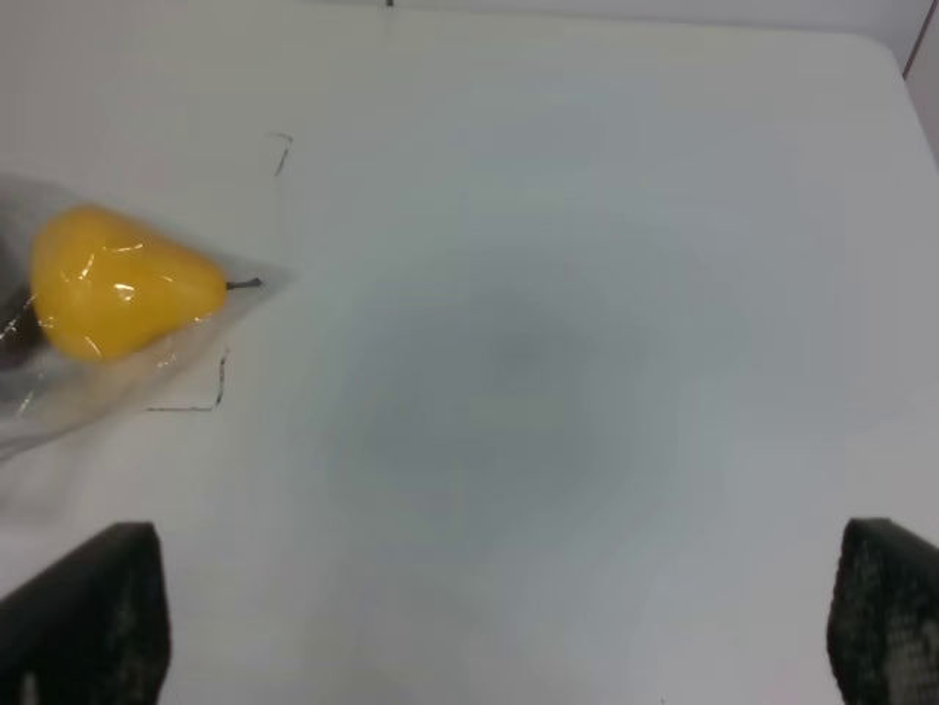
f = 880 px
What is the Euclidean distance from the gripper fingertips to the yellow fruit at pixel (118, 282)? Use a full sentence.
Measured at the fingertips, my distance to the yellow fruit at pixel (118, 282) is 37.3 centimetres.
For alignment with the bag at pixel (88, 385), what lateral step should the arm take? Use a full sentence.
The TCP must translate sideways to align with the bag at pixel (88, 385), by 20.2 centimetres to the left.
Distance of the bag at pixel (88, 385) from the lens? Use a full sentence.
The camera is separated from the bag at pixel (88, 385) by 46.7 centimetres.
